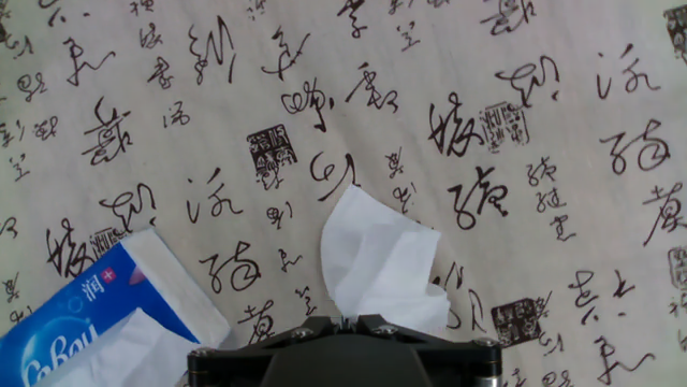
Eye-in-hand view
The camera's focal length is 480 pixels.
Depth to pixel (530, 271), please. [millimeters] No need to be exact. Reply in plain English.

It's roughly 329 mm from the lens.

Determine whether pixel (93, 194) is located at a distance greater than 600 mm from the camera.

no

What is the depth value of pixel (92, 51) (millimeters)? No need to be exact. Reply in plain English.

It's roughly 340 mm from the lens.

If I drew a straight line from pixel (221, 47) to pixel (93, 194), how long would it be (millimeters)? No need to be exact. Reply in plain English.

Approximately 137 mm.

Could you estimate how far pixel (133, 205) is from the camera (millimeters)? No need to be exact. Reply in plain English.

Around 344 mm.

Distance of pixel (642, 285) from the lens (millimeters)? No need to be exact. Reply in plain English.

About 324 mm from the camera.

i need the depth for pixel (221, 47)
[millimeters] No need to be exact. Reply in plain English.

Looks like 334 mm.

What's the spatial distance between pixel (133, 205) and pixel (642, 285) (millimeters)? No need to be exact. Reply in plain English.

Best guess: 352 mm.

